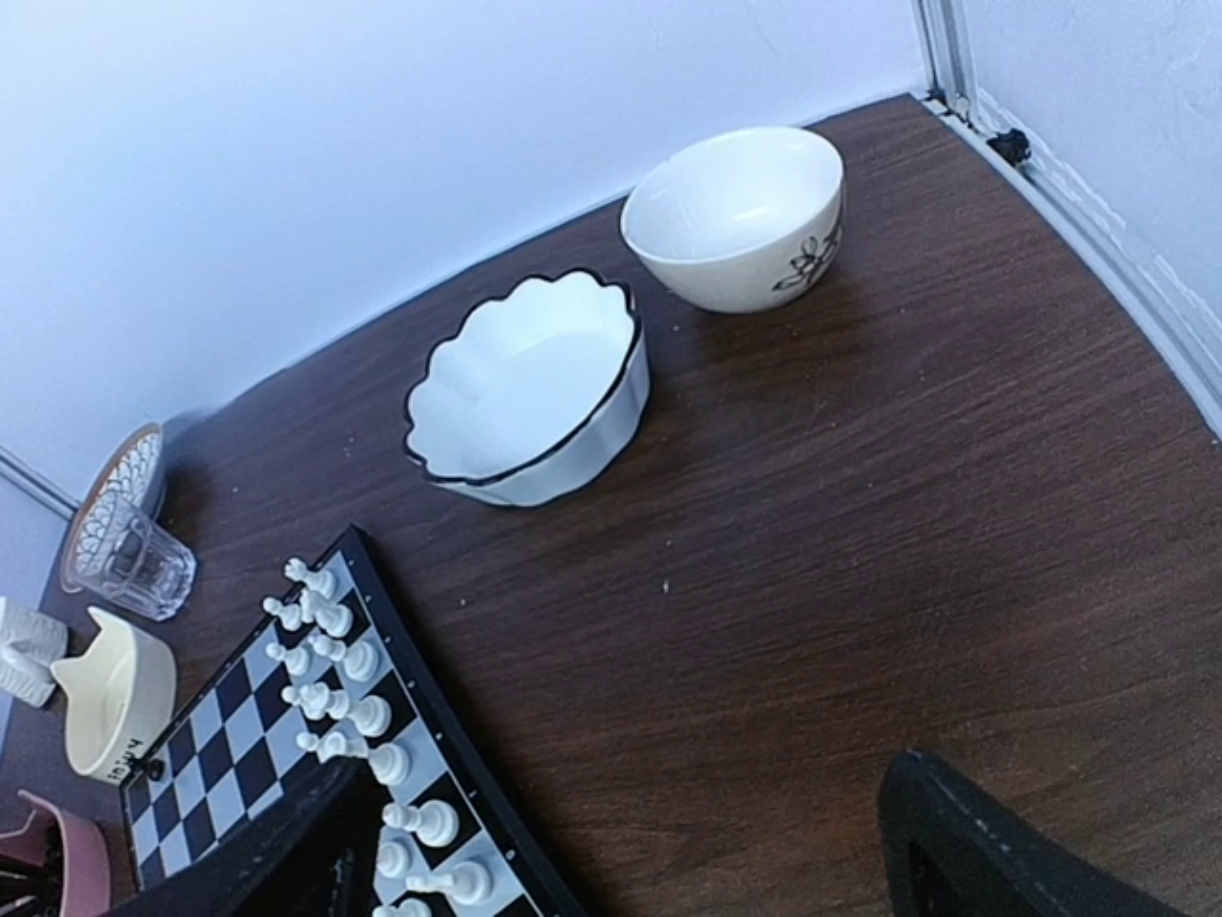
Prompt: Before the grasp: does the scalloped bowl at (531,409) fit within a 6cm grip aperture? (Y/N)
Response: N.

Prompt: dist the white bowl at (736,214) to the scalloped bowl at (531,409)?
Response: Approx. 16.1cm.

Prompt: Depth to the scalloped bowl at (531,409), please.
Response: Approx. 35.7cm.

